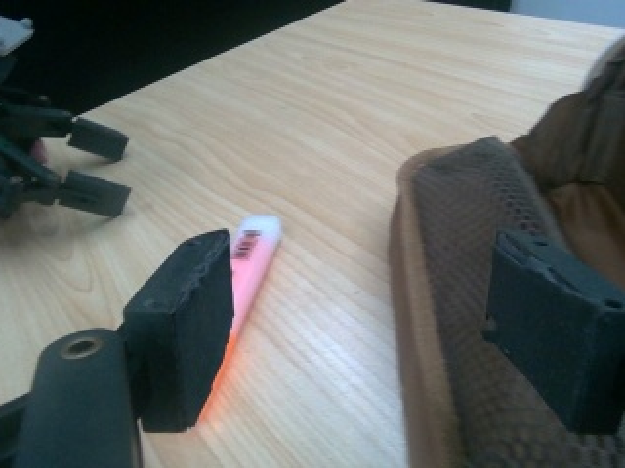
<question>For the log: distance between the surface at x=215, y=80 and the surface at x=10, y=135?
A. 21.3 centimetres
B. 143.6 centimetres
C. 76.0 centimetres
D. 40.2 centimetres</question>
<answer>A</answer>
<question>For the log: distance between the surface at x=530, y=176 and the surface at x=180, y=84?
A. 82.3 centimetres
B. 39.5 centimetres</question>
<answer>B</answer>
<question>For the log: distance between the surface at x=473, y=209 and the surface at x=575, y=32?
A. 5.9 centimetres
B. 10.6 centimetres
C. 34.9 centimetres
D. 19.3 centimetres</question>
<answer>C</answer>
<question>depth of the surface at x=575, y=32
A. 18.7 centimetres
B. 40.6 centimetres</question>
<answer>B</answer>
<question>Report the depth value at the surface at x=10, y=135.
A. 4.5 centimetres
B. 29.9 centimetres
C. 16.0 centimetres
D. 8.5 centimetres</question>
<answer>B</answer>
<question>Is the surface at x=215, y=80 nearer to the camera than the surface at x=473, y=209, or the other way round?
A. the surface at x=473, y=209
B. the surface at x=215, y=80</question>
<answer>A</answer>
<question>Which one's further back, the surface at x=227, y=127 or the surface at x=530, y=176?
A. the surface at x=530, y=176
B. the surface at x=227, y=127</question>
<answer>B</answer>
